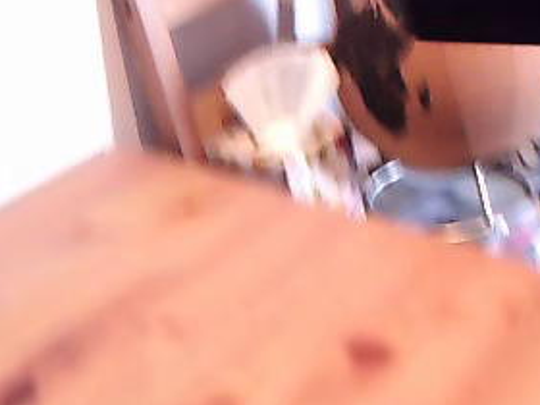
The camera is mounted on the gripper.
Estimate how far from the lens the surface at column 4, row 132 is.
A) 0.84 metres B) 0.45 metres C) 0.24 metres D) 1.56 metres
Answer:
A
I'd like the distance from the camera to the surface at column 494, row 99.
A) 0.52 metres B) 0.31 metres C) 1.45 metres D) 0.86 metres
Answer:
D
depth from camera for the surface at column 199, row 95
A) 0.12 metres B) 0.24 metres C) 0.49 metres D) 1.00 metres
Answer:
D
the depth at the surface at column 404, row 313?
A) 2.48 metres B) 0.64 metres C) 1.26 metres
Answer:
B
what is distance of the surface at column 162, row 26 to the camera
A) 0.92 metres B) 3.97 metres C) 8.26 metres D) 1.91 metres
Answer:
A
